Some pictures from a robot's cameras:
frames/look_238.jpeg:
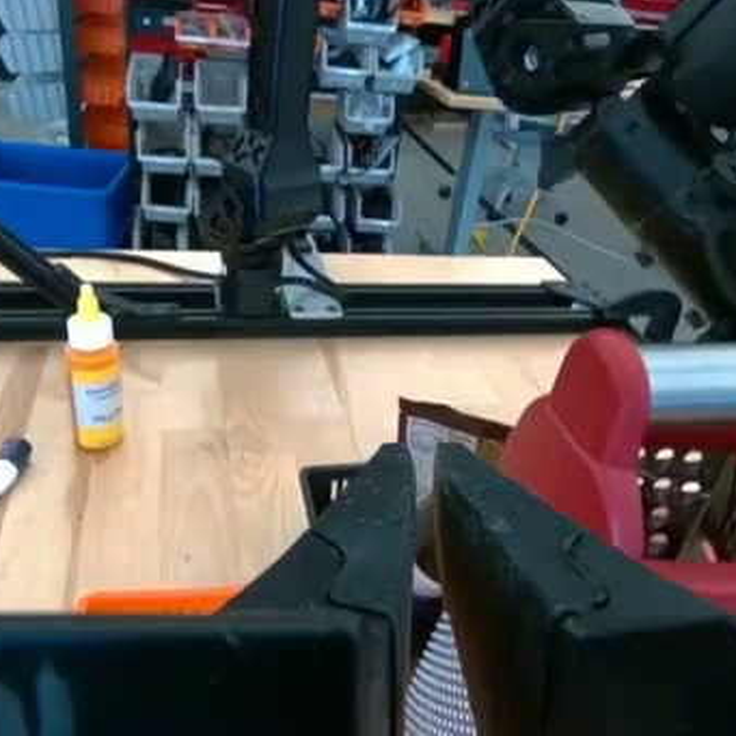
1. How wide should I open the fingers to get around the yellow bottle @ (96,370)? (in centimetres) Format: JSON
{"result_cm": 3.5}
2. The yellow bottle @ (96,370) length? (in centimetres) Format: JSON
{"result_cm": 11.4}
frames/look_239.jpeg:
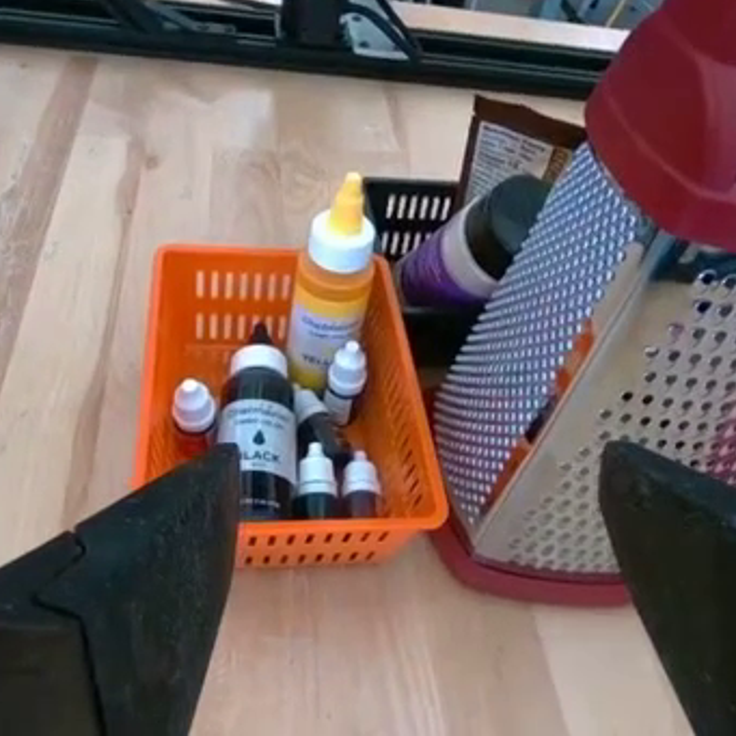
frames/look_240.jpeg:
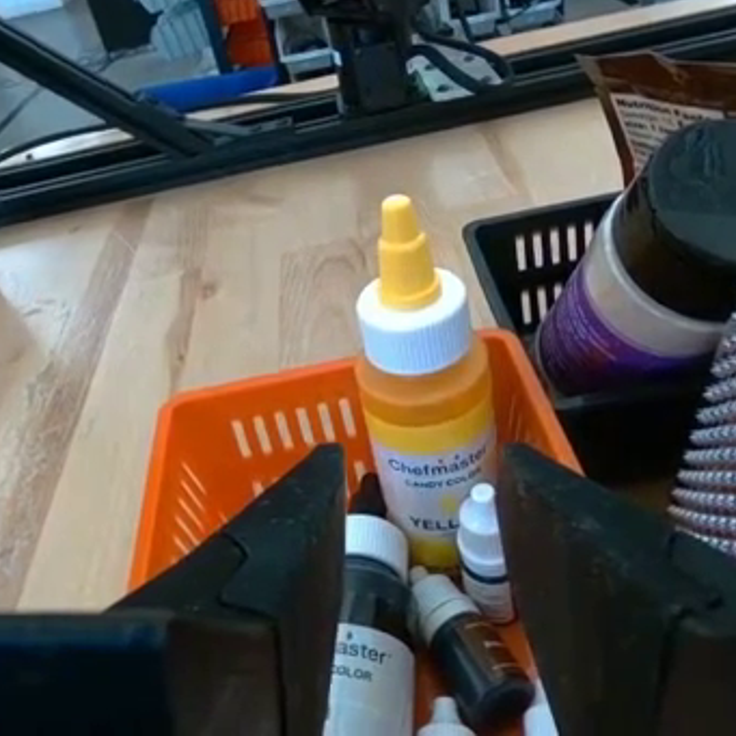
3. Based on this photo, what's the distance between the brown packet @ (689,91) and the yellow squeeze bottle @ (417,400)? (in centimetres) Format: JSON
{"result_cm": 12.1}
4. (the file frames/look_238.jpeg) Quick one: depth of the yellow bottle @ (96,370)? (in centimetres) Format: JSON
{"result_cm": 45.2}
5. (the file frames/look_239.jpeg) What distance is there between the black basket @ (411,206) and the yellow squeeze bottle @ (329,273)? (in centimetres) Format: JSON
{"result_cm": 13.4}
